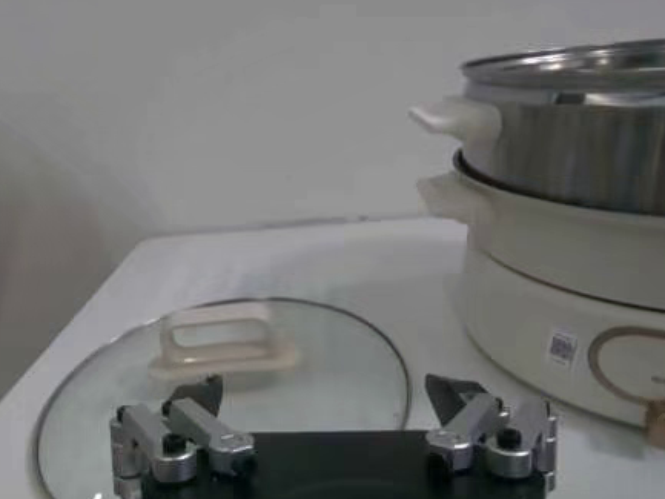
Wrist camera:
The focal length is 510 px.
Does pixel (x=361, y=274) appear closer to the camera than pixel (x=475, y=161) in this picture? Yes or no? No
For this photo, is pixel (x=129, y=114) or pixel (x=410, y=315) closer to the camera? Pixel (x=410, y=315)
the depth at pixel (x=553, y=114)? A rough figure will do. 11 inches
How far does pixel (x=129, y=114) sit from pixel (x=99, y=473)? A rough figure will do. 20 inches
